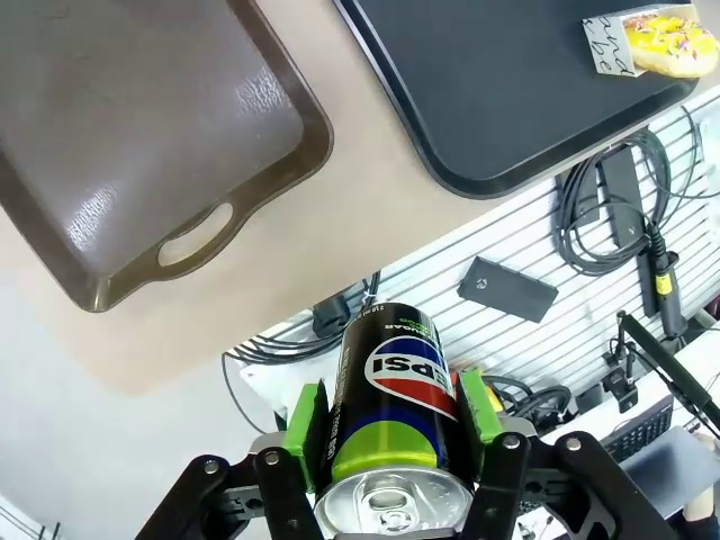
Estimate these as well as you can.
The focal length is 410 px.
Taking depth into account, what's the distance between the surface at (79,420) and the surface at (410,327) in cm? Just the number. 197.3
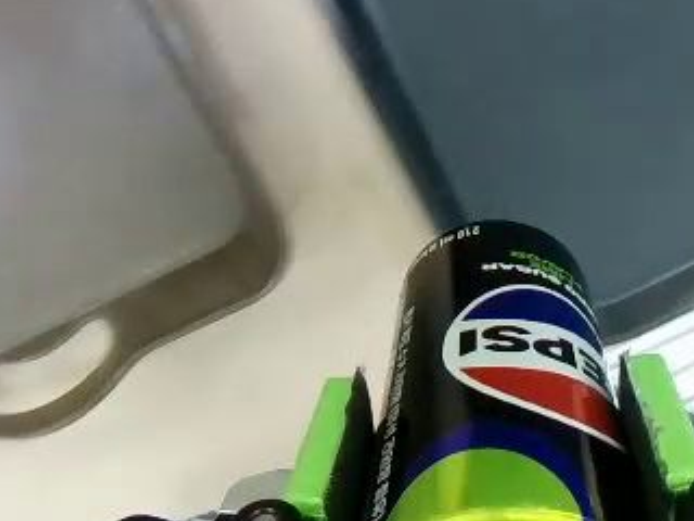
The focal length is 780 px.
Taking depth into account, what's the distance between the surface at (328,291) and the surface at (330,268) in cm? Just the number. 1.2
